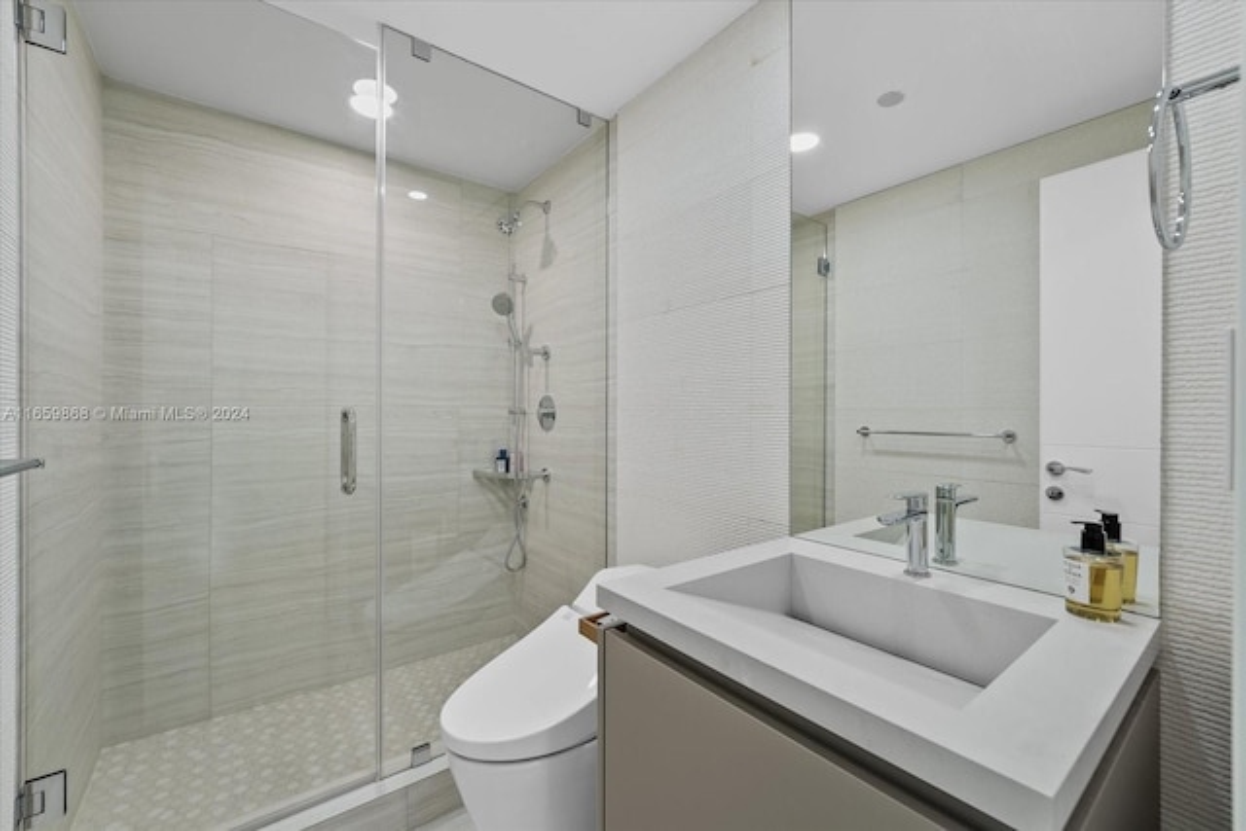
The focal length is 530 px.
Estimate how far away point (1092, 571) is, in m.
0.771
